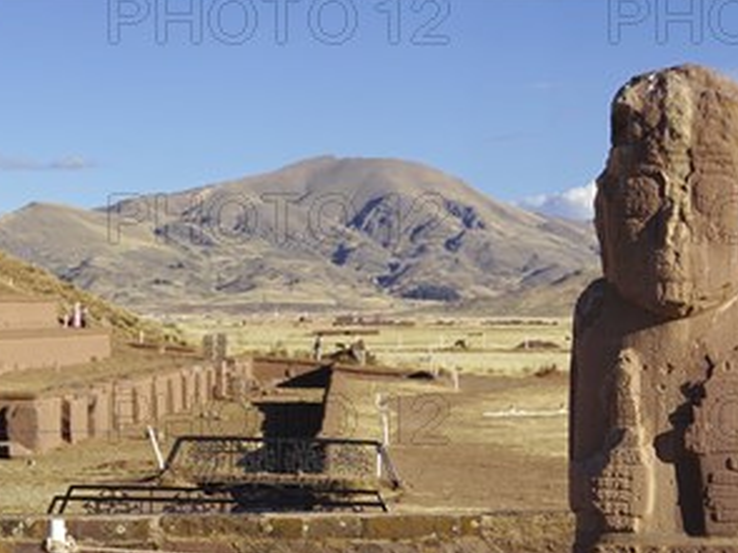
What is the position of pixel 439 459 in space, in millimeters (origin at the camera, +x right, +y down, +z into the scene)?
(963, 2511, 26379)

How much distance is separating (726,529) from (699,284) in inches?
38.7

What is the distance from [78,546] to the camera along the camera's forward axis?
1030 centimetres

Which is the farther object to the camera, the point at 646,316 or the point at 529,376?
the point at 529,376

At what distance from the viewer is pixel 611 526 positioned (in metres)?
7.70

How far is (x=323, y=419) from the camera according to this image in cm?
2951

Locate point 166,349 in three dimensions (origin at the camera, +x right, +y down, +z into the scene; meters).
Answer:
(-4.90, 1.75, 46.30)

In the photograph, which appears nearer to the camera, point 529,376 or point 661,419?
point 661,419

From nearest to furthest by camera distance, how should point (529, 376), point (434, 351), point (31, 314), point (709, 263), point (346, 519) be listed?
1. point (709, 263)
2. point (346, 519)
3. point (31, 314)
4. point (529, 376)
5. point (434, 351)

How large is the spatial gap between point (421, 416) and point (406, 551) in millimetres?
23825

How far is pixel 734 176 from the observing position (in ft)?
25.1

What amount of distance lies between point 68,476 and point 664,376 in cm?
1605

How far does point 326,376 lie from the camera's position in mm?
45645

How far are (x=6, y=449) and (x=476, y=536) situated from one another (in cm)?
1421

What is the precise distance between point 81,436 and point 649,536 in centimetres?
1979

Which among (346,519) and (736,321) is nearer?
(736,321)

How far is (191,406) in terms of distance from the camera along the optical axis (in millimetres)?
36749

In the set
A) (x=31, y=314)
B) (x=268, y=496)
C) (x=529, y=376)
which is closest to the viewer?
(x=268, y=496)

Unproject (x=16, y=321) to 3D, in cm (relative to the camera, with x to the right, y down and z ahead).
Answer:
(-647, 83, 3510)

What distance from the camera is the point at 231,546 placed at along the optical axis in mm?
11084

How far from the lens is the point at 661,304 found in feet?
25.0

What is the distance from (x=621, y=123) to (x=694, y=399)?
114cm

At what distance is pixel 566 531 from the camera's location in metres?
11.3
